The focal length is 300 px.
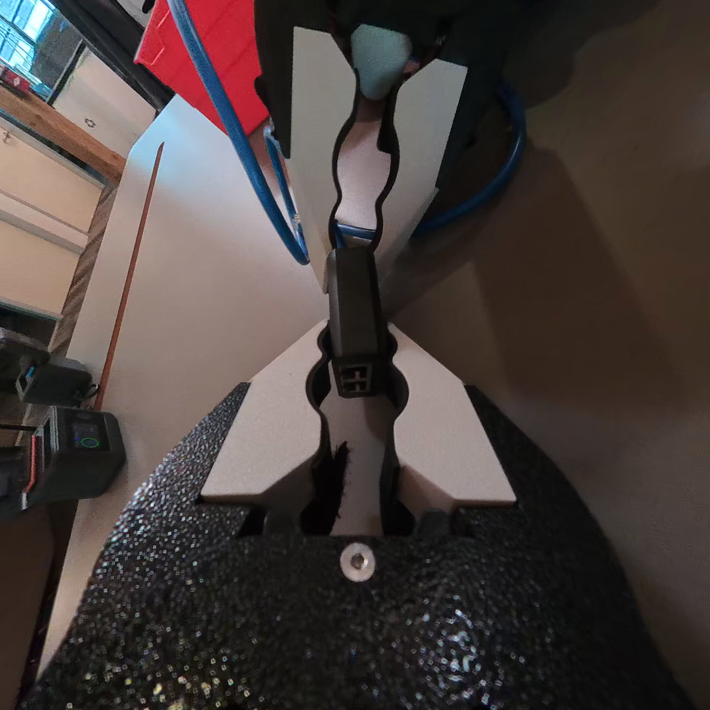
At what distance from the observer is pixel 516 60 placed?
0.170 metres

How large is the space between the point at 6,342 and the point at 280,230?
1.233ft

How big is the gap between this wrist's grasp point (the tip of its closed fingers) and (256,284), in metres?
0.128

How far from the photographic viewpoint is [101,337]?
0.401 m

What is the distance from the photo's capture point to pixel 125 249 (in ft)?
1.515

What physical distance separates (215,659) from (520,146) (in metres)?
0.202

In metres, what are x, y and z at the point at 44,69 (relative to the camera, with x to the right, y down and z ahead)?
(-3.455, -3.179, 3.319)

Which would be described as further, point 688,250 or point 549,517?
point 688,250

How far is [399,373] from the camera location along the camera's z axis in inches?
3.93

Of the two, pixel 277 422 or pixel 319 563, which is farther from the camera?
pixel 277 422

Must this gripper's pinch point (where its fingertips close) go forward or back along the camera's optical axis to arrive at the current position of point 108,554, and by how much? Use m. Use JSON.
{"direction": "back", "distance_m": 0.098}

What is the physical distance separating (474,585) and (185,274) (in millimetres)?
361

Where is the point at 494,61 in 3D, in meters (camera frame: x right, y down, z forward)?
(0.053, -0.112, 0.114)

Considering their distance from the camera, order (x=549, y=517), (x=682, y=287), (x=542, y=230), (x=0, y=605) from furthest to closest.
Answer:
(x=0, y=605) → (x=542, y=230) → (x=682, y=287) → (x=549, y=517)

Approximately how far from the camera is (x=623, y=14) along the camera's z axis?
144mm

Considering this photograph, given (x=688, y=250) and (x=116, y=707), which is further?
(x=688, y=250)

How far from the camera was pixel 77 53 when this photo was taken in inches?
118.68

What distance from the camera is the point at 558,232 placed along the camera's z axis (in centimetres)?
13.0

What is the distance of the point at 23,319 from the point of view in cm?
301.9

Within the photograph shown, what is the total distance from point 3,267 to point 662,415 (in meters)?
4.680

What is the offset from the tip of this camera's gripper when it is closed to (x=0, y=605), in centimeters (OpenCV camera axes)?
(-35.4, 26.5, 14.5)

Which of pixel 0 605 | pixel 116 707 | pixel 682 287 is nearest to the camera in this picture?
pixel 116 707

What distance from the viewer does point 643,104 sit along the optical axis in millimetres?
127

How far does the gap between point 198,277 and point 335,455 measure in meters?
0.247

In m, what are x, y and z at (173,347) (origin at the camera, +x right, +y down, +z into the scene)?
(-0.174, -0.007, 0.285)

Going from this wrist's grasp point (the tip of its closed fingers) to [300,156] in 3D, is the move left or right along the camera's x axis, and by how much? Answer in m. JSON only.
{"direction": "left", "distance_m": 0.023}
